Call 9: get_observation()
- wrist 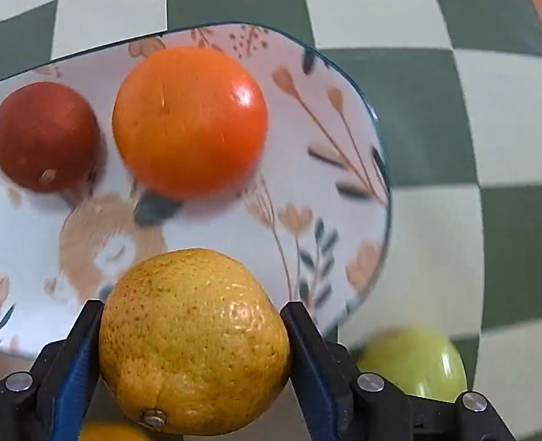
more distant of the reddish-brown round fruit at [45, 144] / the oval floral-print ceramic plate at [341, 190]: The oval floral-print ceramic plate
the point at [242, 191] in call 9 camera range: 6.7 inches
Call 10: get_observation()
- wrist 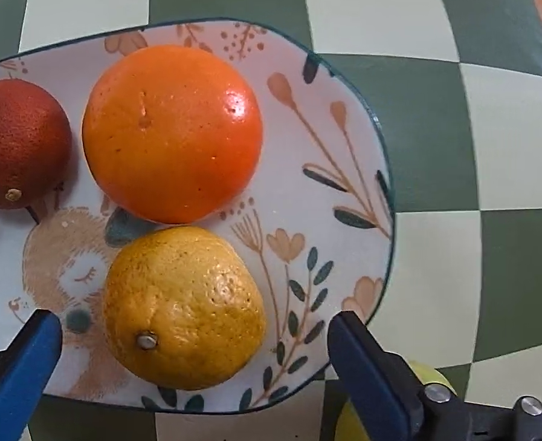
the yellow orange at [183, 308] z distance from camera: 3.8 inches
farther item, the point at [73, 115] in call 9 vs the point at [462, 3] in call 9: The point at [462, 3] in call 9
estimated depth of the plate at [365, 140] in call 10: 5.3 inches
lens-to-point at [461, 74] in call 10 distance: 6.4 inches
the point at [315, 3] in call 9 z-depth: 7.0 inches
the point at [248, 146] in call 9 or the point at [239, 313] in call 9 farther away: The point at [248, 146] in call 9
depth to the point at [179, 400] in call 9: 2.9 inches
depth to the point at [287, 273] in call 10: 5.9 inches
